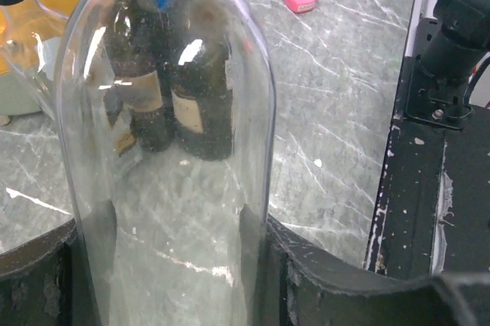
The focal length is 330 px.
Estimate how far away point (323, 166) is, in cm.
40.6
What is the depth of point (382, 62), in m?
0.478
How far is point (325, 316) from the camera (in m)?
0.063
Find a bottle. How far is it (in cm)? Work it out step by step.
Position in the image: (28, 39)
Opposite edges: (0, 54), (59, 42)
Size in the image = √((59 - 0)² + (54 - 42)²) = 60 px
Physical size ≈ 4.8 cm
Distance from the camera = focal length · physical size / size in the image = 330 · 4.8 / 60 = 26.4 cm
